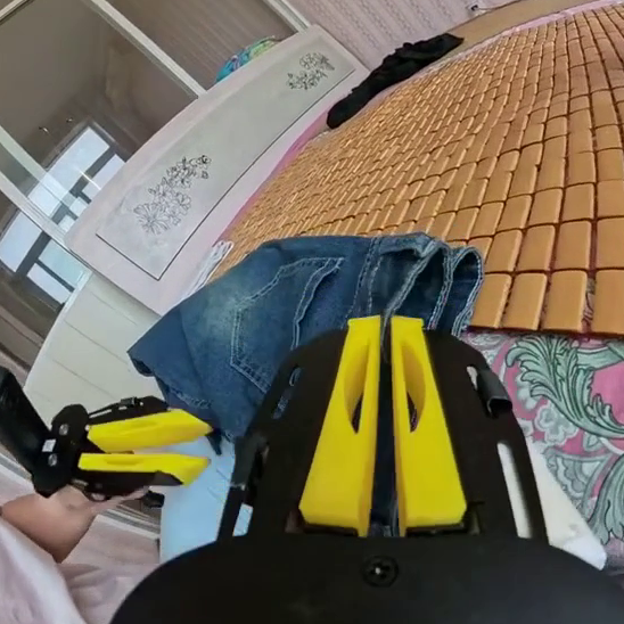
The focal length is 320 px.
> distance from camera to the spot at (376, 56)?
From the look of it, the spot at (376, 56) is 1.67 metres from the camera.
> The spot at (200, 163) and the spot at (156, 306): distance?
A straight line from the spot at (200, 163) to the spot at (156, 306) would be 0.66 metres long.
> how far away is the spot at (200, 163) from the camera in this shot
The distance between the lens and the spot at (200, 163) is 1.37 metres.
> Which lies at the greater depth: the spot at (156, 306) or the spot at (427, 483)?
Between the spot at (156, 306) and the spot at (427, 483), the more distant from the lens is the spot at (156, 306).
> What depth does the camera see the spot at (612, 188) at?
The spot at (612, 188) appears at a camera distance of 0.14 metres.
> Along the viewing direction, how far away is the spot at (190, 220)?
The distance between the camera and the spot at (190, 220) comes out to 1.35 metres.
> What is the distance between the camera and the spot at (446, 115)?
From where the picture was taken, the spot at (446, 115) is about 0.45 metres away.
